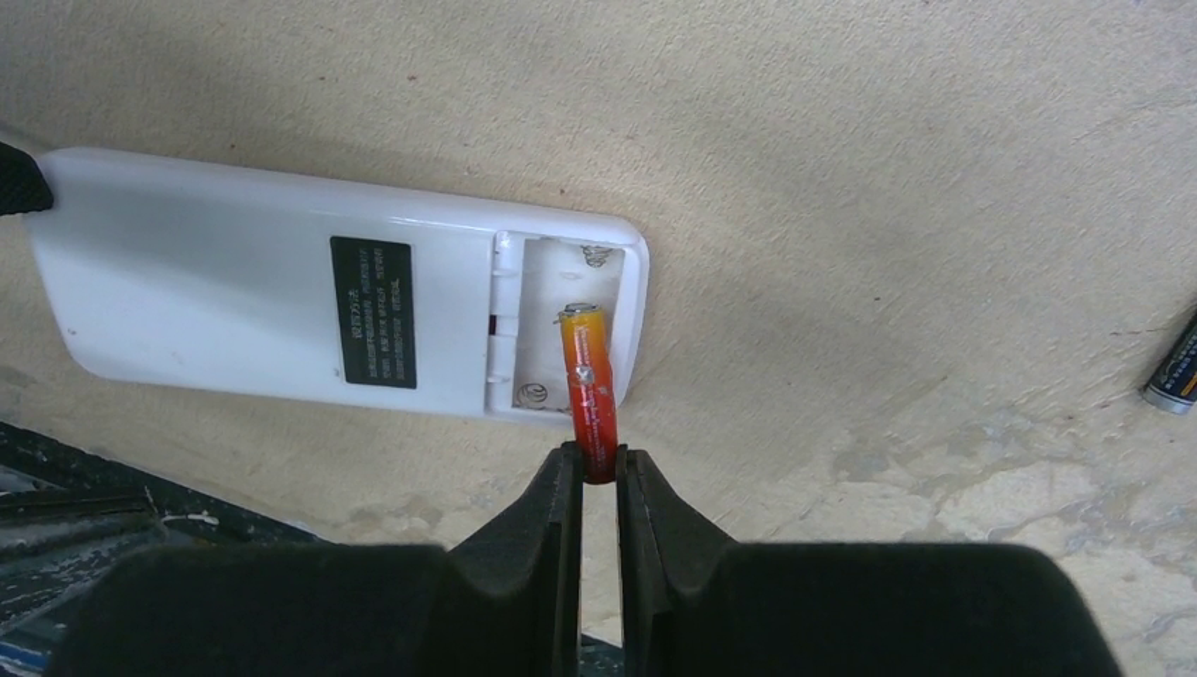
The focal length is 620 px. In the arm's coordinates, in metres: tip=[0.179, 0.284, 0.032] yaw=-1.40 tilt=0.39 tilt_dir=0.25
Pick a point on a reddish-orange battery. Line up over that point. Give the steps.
Reddish-orange battery: at (583, 327)
Spot straight below the gripper: (605, 406)
Error right in the picture ≈ -0.004 m
Error up in the picture ≈ 0.032 m
Picture right, in the arm's axes = (cos(yaw), sin(yaw)) = (cos(-1.40), sin(-1.40)) = (0.170, -0.985)
Picture up, in the arm's axes = (-sin(yaw), cos(yaw)) = (0.985, 0.170)
Move = error right × picture right + error up × picture up = -0.004 × (0.170, -0.985) + 0.032 × (0.985, 0.170) = (0.031, 0.009) m
New position = tip + move = (0.179, 0.284) + (0.031, 0.009) = (0.210, 0.293) m
Length of the move = √(0.031² + 0.009²) = 0.032 m
Lined up before moving (within 0.02 m)? 0.032 ≥ 0.02, so no
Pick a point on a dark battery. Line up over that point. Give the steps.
Dark battery: at (1169, 391)
Spot straight below the gripper: (605, 406)
Error right in the picture ≈ 0.146 m
Error up in the picture ≈ 0.011 m
Picture right, in the arm's axes = (cos(yaw), sin(yaw)) = (cos(-1.40), sin(-1.40)) = (0.170, -0.985)
Picture up, in the arm's axes = (-sin(yaw), cos(yaw)) = (0.985, 0.170)
Move = error right × picture right + error up × picture up = 0.146 × (0.170, -0.985) + 0.011 × (0.985, 0.170) = (0.036, -0.142) m
New position = tip + move = (0.179, 0.284) + (0.036, -0.142) = (0.215, 0.142) m
Length of the move = √(0.036² + (-0.142)²) = 0.146 m
Lined up before moving (within 0.02 m)? 0.146 ≥ 0.02, so no
